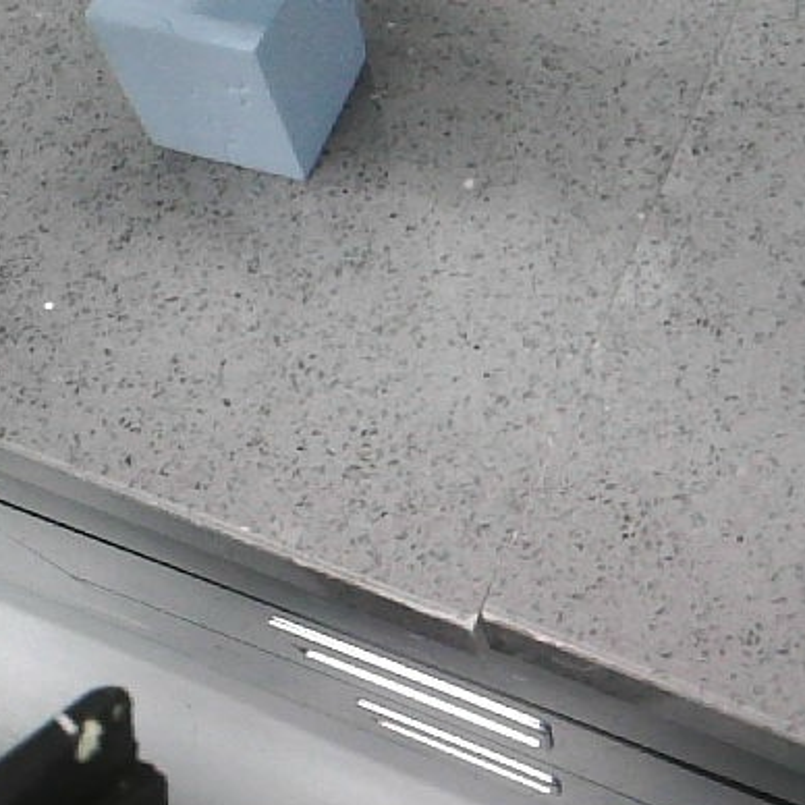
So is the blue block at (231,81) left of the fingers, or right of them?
left
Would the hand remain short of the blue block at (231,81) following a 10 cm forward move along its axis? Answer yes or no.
yes
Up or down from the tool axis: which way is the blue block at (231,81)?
up
